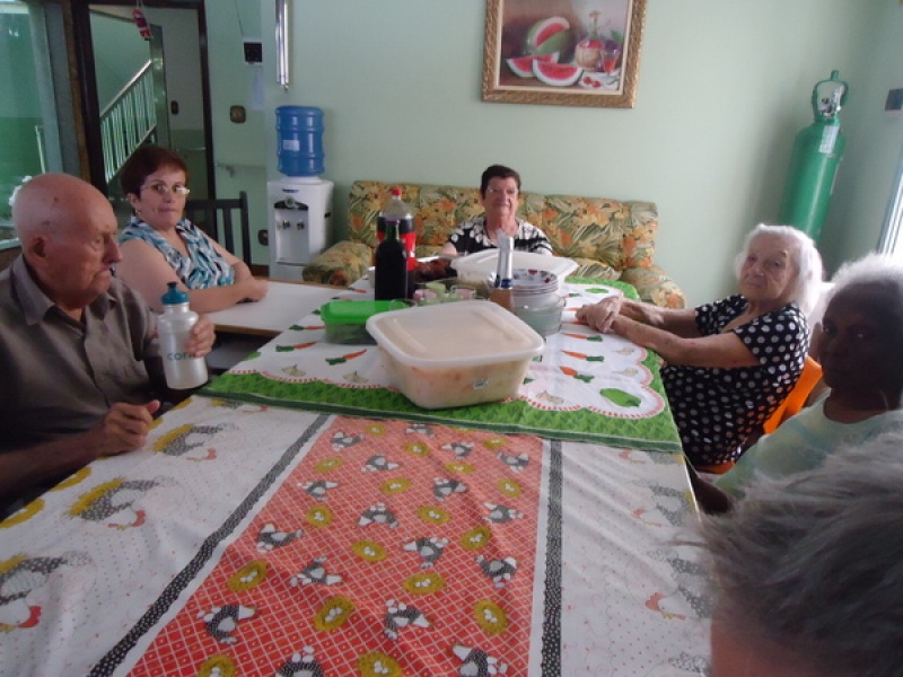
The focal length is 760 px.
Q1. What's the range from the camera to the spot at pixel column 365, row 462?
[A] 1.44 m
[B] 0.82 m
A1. A

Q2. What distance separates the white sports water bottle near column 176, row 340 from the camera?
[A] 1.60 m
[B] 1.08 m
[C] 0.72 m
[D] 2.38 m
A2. A

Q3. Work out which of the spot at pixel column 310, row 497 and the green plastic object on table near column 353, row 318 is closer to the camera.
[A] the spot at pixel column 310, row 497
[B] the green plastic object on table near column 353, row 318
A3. A

